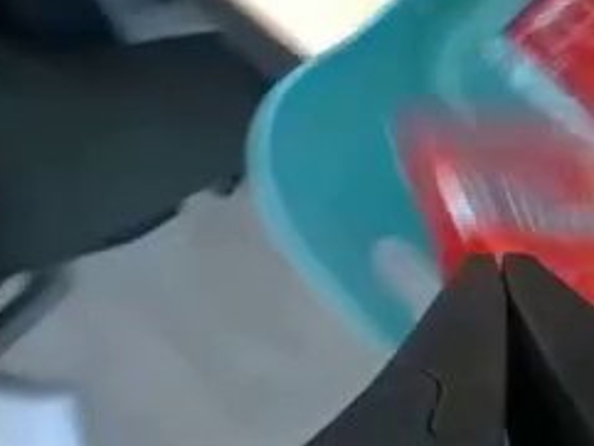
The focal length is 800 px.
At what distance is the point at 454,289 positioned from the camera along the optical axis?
90 millimetres

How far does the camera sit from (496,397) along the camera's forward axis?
0.217 feet

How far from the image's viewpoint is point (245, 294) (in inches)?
47.41

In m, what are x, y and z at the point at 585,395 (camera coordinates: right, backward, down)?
(0.024, -0.066, 0.015)

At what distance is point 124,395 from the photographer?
4.714 ft

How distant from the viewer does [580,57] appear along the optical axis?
29.0 centimetres

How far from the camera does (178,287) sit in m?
1.263

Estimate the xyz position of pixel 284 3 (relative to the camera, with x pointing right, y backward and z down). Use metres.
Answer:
(-0.005, -0.362, -0.100)

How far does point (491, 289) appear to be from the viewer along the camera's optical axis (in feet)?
0.295

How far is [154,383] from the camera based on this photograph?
4.568ft

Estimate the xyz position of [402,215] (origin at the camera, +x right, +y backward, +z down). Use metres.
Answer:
(0.039, -0.290, -0.003)

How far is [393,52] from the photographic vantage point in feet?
0.969
